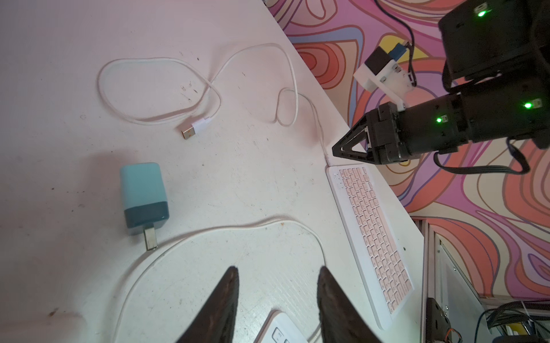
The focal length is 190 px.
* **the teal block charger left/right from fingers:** Left by 9.6 centimeters
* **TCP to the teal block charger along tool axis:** 5.3 centimeters
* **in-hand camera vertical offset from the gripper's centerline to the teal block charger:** Up by 0.8 centimeters
